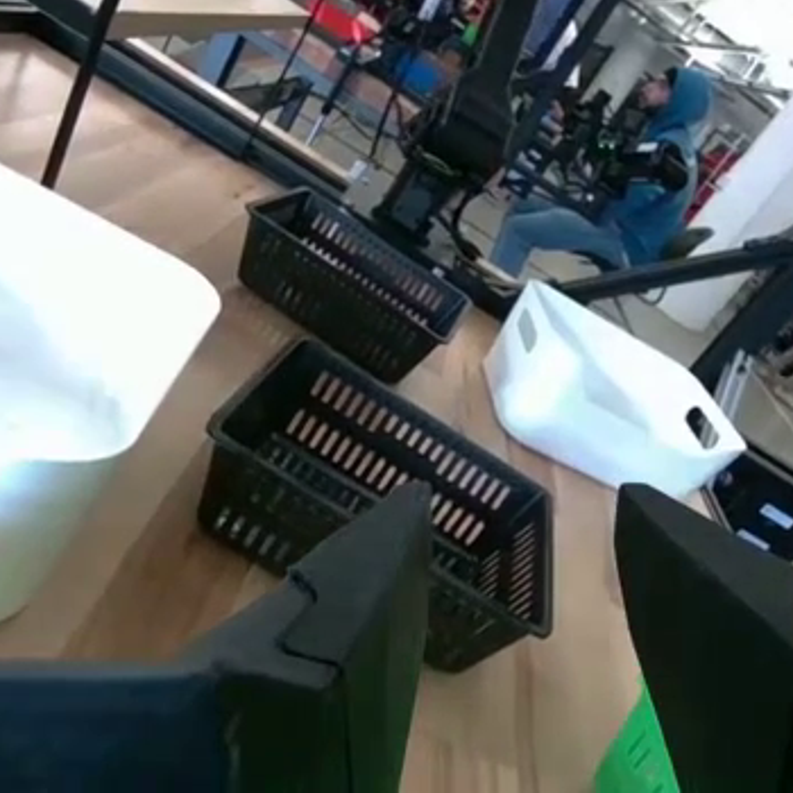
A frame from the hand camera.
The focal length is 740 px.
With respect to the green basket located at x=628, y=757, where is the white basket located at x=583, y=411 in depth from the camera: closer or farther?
Farther
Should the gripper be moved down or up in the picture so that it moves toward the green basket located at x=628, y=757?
Down
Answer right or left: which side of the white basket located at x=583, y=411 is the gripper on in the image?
Left
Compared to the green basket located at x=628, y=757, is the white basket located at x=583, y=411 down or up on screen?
Up
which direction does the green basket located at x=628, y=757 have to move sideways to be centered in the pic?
Left
